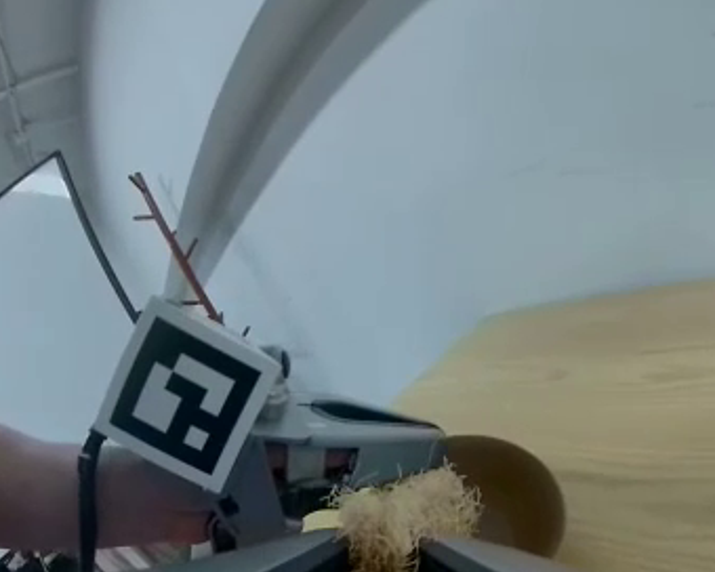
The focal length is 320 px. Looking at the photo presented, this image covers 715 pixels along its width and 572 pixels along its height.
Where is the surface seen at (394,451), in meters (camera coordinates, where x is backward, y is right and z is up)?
(-0.162, 0.020, -0.092)

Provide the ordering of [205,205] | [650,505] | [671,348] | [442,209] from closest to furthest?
[650,505] → [671,348] → [442,209] → [205,205]

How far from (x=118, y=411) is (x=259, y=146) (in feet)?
3.05

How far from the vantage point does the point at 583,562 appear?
0.11 m

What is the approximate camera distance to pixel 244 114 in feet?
2.66

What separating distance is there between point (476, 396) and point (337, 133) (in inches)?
24.20

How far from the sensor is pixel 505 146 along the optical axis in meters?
0.48

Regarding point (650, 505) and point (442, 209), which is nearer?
point (650, 505)

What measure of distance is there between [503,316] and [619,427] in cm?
38.4

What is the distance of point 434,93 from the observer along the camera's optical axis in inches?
20.72

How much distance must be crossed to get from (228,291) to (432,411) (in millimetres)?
1340

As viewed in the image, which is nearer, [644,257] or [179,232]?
[644,257]

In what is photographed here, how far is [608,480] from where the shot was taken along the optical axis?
14.8 centimetres

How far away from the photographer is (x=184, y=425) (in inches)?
4.36

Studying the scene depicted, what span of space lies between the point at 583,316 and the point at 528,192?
0.703ft

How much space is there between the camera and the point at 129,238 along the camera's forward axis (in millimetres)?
2008

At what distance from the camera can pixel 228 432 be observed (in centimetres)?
11.5

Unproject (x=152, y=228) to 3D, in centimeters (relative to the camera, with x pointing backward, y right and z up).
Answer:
(-147.4, -99.2, 32.2)

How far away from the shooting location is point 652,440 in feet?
0.51

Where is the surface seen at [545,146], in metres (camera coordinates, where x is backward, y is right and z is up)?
(-0.436, 0.272, 0.223)

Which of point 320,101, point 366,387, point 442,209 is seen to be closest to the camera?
point 442,209

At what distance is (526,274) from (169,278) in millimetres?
1788
